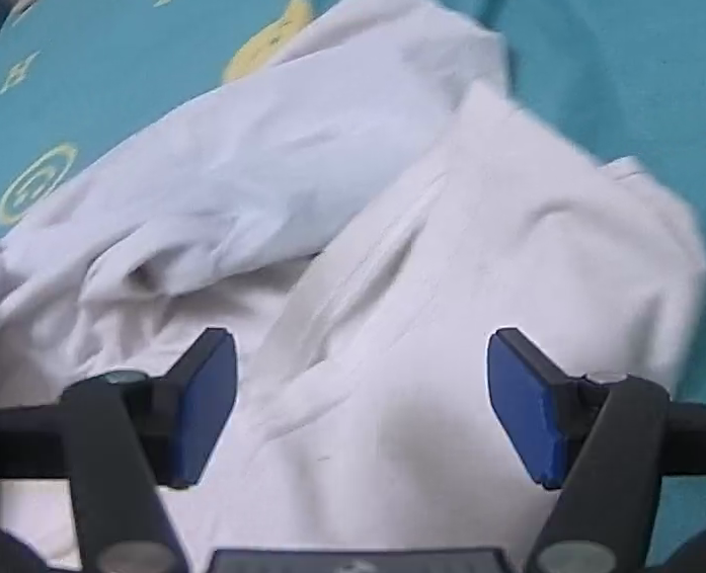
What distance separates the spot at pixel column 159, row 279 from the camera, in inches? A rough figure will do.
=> 12 in
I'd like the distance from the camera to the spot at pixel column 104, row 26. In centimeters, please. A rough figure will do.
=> 60 cm
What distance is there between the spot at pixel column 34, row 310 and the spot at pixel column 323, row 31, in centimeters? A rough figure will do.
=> 19 cm
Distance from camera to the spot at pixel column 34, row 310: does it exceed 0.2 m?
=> yes
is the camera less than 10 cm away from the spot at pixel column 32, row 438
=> yes
